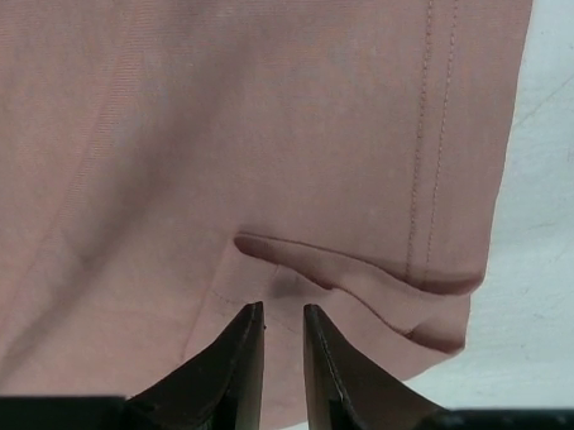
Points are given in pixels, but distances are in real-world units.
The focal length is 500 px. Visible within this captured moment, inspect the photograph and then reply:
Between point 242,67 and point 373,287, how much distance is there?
84 millimetres

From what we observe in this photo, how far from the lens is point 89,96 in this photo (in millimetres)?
141

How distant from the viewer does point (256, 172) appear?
0.15m

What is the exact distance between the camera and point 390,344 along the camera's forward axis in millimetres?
180

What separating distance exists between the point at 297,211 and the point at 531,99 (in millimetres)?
75

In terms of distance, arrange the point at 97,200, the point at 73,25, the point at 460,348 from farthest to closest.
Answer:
the point at 460,348
the point at 97,200
the point at 73,25

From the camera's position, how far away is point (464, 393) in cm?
19.7

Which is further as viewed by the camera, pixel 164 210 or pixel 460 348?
pixel 460 348

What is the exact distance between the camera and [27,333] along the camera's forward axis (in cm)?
17.9

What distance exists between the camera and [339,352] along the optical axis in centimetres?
10.1

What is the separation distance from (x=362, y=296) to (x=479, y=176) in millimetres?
56

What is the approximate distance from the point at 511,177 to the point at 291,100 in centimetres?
7.3

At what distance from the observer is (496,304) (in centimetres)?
17.7

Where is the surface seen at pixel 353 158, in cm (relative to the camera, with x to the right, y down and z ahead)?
(2.0, -1.7, 15.1)

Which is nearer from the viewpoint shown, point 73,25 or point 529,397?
point 73,25

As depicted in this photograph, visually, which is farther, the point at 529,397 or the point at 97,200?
the point at 529,397

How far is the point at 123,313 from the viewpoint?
175mm

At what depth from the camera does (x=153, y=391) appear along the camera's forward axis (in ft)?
0.27

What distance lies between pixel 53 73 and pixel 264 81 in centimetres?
5.8

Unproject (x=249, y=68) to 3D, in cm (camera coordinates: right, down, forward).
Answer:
(-1.0, -3.9, 13.9)

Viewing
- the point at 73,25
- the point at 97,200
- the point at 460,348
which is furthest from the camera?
the point at 460,348

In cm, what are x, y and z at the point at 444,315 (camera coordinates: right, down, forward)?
(5.7, 3.6, 17.7)

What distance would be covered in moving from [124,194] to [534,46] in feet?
0.41
